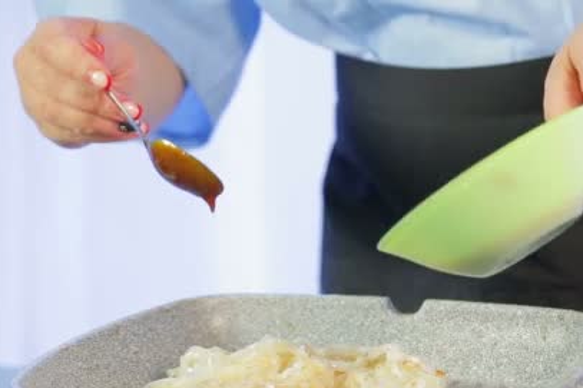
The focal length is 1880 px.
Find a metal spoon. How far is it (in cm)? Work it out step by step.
Pixel: (176, 163)
Edges: (106, 92), (215, 198)
Apparent span = √((215 - 106)² + (198 - 92)²) = 152 px
True span ≈ 7.0 cm
Distance from the camera = focal length × true span / apparent span = 1880 × 7.0 / 152 = 86.6 cm
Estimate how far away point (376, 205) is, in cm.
103.0
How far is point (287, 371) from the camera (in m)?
0.729
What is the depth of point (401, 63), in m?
0.980
